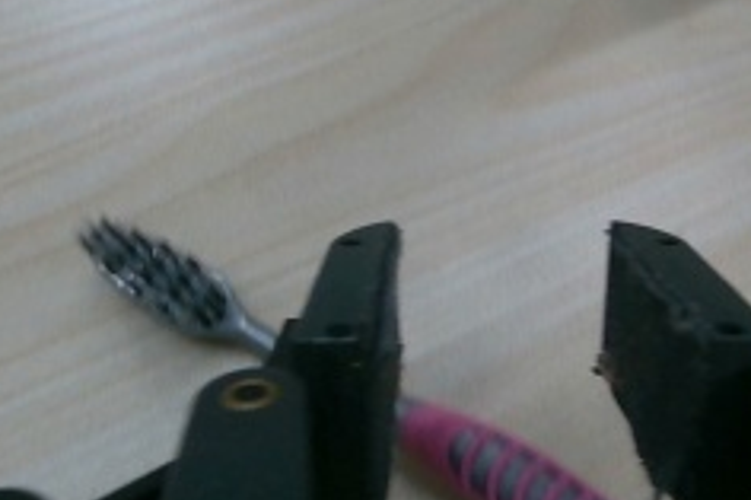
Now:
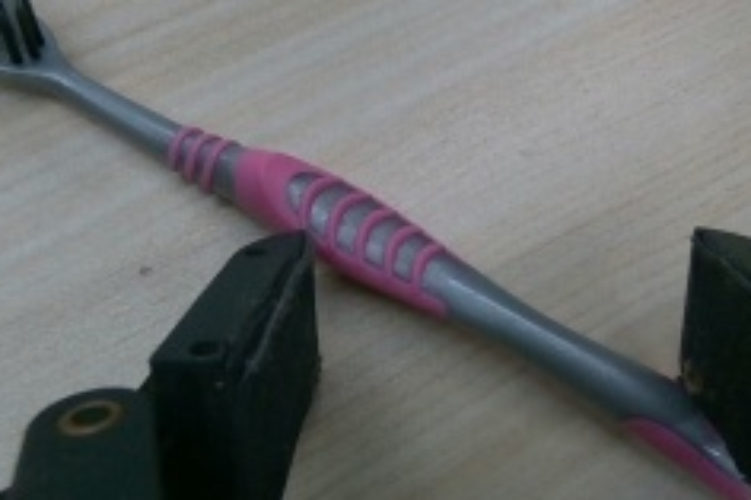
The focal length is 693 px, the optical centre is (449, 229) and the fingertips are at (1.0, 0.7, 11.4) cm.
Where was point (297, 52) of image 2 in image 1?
[458, 276]
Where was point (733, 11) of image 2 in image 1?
out of view
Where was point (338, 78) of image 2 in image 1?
[495, 299]
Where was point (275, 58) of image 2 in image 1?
[439, 282]
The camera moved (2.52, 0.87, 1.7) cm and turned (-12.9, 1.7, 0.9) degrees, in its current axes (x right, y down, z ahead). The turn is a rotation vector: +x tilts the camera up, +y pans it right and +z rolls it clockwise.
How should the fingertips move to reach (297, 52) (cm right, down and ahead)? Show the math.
Match in image 1: (458, 276)
Lens distortion: small
Without the rotation = (458, 276) rotated by (12.9, -1.7, -0.9) degrees = (437, 119)
Disparity in x = 437 - 297 = 140 px
Pixels from centre = 437 - 449 = -12 px
Depth = (focal length * move right - pixels from centre * move ahead) / disparity = (693 * 2.52 - (-12) * 1.7) / 140 = (1746.36 - (-20.4)) / 140 = 1766.76 / 140 = 12.6 cm
Right of the camera = (x - centre x) * depth / focal length = (297 - 449) * 12.6 / 693 = -2.8 cm
Down from the camera = (y - centre y) * depth / focal length = (52 - 229) * 12.6 / 693 = -3.2 cm
From the fingertips = (right, down, depth) - fingertips = (-2.8, -3.2, 12.6) - (1.0, 0.7, 11.4) = (-3.8, -3.9, 1.2) cm
Would closing now pinch that exact spot? no
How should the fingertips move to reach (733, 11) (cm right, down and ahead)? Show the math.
Match in image 1: out of view, so can't triangulate
Estimated depth: about 13.4 cm
Right of the camera = (x - centre x) * depth / focal length = (733 - 449) * 13.4 / 693 = 5.5 cm
Down from the camera = (y - centre y) * depth / focal length = (11 - 229) * 13.4 / 693 = -4.2 cm
From the fingertips = (right, down, depth) - fingertips = (5.5, -4.2, 13.4) - (1.0, 0.7, 11.4) = (4.5, -4.9, 2.0) cm
Would closing now pinch that exact spot? no
